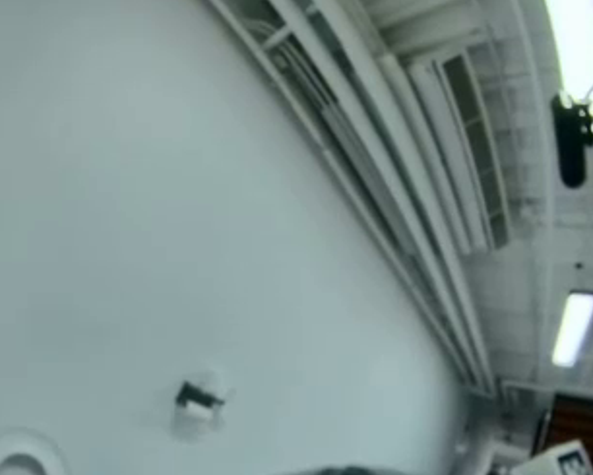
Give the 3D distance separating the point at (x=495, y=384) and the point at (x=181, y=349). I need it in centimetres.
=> 372.6 centimetres
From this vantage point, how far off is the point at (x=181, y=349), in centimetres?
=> 106.3 centimetres
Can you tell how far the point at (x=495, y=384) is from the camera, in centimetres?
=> 284.6 centimetres
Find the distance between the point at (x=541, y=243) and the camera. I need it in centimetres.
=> 166.5 centimetres
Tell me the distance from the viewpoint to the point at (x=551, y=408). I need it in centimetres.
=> 251.8 centimetres
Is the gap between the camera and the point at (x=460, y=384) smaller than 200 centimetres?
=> nope
